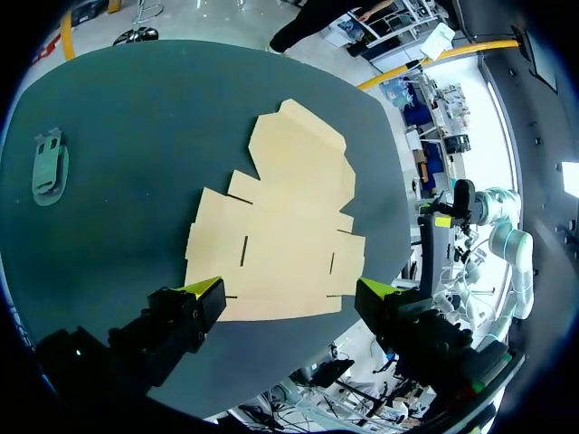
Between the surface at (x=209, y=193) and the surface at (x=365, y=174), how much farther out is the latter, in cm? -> 24.5
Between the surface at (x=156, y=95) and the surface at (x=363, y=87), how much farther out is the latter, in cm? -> 64.5
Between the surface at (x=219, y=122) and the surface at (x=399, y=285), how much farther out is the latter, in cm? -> 115.0
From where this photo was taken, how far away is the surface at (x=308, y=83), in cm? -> 37.8
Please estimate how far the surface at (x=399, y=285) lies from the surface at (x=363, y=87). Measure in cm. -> 155.1
